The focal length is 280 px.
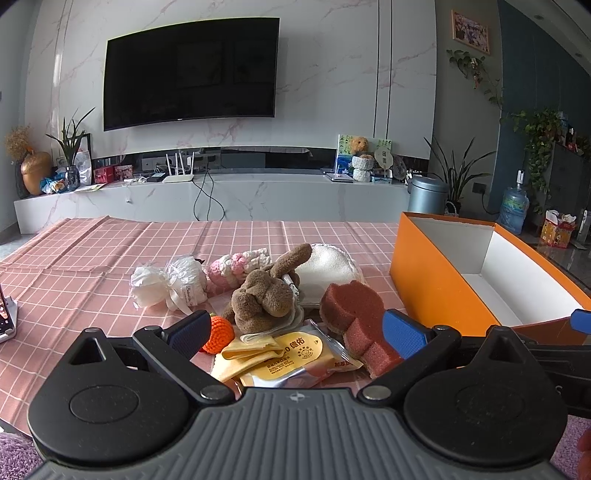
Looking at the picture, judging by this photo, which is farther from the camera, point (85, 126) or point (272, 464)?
point (85, 126)

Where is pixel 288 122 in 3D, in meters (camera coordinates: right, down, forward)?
(-0.055, -0.823, 1.678)

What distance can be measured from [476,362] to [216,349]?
25.4 centimetres

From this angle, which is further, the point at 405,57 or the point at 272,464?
the point at 405,57

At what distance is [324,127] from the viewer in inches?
67.40

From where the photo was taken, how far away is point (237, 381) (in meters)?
0.233

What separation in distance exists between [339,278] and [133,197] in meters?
1.633

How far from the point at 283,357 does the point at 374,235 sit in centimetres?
44.4

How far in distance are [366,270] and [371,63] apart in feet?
5.653

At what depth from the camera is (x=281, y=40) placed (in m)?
1.422

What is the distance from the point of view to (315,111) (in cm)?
166.0

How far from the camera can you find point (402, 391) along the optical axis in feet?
0.202

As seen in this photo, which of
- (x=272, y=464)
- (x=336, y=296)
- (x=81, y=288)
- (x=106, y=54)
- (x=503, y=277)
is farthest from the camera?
(x=106, y=54)

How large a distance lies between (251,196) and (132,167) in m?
0.975

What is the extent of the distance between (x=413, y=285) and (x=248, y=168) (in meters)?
1.632

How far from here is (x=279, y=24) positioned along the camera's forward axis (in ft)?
4.487

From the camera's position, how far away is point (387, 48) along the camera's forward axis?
1.483 meters

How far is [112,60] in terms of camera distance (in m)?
1.231

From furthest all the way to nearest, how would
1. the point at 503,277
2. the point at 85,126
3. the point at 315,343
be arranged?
the point at 85,126 > the point at 503,277 > the point at 315,343

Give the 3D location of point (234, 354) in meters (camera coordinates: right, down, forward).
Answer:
(-0.059, 0.102, 0.243)

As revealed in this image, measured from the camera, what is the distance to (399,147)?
1804 millimetres

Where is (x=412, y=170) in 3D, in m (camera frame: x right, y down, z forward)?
(0.810, -0.544, 1.759)

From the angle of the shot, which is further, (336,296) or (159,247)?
(159,247)
